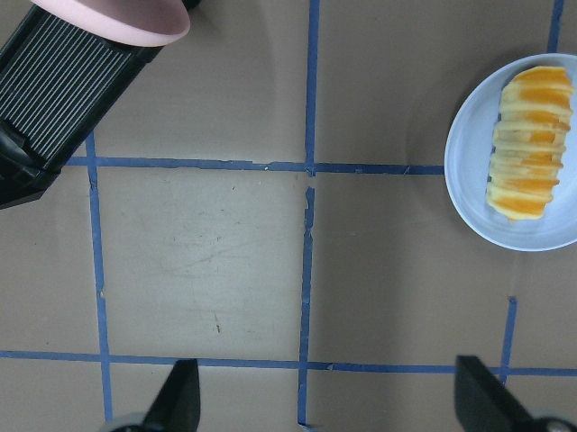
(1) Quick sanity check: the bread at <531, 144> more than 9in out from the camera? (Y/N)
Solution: Y
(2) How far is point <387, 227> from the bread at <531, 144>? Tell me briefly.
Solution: Around 6.3in, point to point.
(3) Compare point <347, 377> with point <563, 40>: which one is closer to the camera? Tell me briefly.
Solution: Closer: point <563, 40>
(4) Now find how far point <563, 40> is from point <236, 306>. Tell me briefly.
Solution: I'd say 17.6in.
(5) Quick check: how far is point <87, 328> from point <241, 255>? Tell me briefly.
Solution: 8.1in or so.
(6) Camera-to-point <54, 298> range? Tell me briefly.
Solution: It's roughly 19.3in from the lens.
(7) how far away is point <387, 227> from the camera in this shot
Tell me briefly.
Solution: Roughly 18.3in from the viewpoint.
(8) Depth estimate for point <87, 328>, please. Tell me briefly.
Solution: Somewhere near 19.6in.
